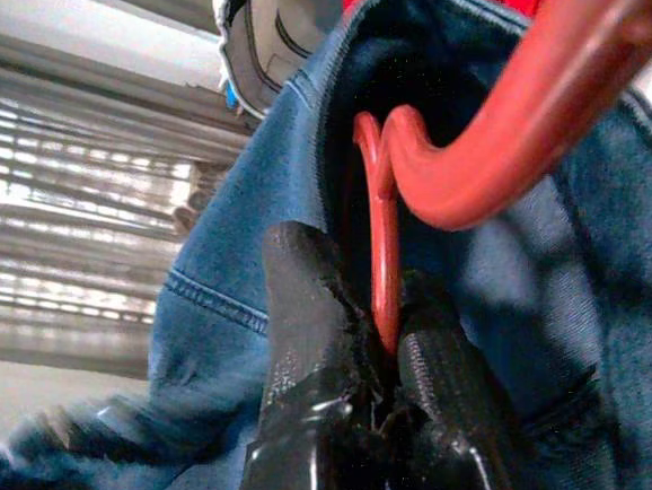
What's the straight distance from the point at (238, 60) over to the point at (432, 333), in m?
0.327 metres
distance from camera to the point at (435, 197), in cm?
5.8 centimetres
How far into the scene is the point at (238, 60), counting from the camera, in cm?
34.4 centimetres
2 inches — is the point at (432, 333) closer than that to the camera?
no
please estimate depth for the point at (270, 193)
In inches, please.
5.9 inches
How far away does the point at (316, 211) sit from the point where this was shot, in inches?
4.4 inches
